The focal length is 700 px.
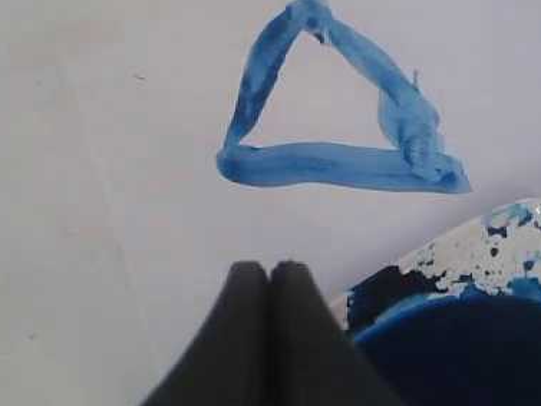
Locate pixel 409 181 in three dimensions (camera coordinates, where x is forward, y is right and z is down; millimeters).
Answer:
(351, 69, -11)

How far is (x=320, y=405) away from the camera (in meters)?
0.078

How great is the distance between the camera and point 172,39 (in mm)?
374

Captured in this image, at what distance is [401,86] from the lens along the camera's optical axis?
38.1 cm

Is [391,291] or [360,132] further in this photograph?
[360,132]

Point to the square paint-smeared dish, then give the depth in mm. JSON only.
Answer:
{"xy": [521, 237], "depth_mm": 327}

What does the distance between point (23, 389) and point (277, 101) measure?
0.178 meters

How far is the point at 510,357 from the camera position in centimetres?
31.0

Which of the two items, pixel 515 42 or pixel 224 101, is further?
pixel 515 42

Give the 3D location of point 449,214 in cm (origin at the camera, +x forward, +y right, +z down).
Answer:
(34.4, 8.6, 0.5)

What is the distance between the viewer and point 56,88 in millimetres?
350

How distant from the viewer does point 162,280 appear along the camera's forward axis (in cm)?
31.0

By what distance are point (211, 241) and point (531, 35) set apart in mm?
238

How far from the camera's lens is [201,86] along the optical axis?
361mm

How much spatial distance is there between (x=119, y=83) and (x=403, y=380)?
195 millimetres

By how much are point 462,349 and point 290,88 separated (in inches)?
6.02

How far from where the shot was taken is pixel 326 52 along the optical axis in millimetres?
385

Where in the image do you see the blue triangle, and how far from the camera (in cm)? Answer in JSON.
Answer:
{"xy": [327, 108], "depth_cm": 36.7}

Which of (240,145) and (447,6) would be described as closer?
(240,145)

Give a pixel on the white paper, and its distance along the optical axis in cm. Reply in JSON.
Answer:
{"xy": [505, 45], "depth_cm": 41.0}
